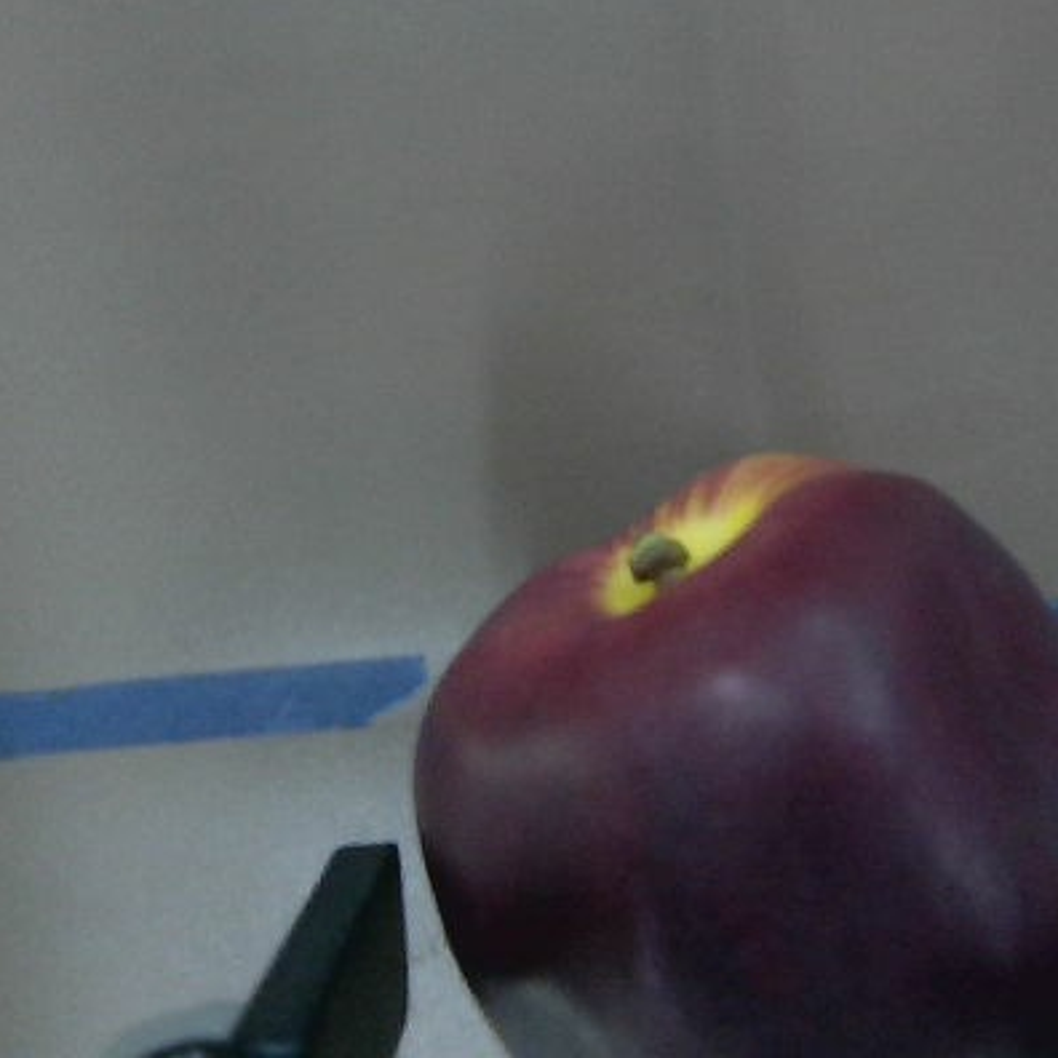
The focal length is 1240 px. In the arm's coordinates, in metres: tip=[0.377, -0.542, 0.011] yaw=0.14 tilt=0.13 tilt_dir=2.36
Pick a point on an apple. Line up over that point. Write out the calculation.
Apple: pixel (784, 765)
Spot straight below the gripper: (774, 867)
Gap right in the image ≈ 0.002 m
Gap up in the image ≈ 0.024 m
Image right, in the arm's axes = (cos(yaw), sin(yaw)) = (cos(0.14), sin(0.14)) = (0.990, 0.140)
Image up, in the arm's axes = (-sin(yaw), cos(yaw)) = (-0.140, 0.990)
Move = gap right × image right + gap up × image up = 0.002 × (0.990, 0.140) + 0.024 × (-0.140, 0.990) = (-0.001, 0.024) m
New position = tip + move = (0.377, -0.542) + (-0.001, 0.024) = (0.376, -0.518) m
Length of the move = √((-0.001)² + 0.024²) = 0.024 m
Lined up before the move (within 0.02 m)? 0.024 ≥ 0.02, so no
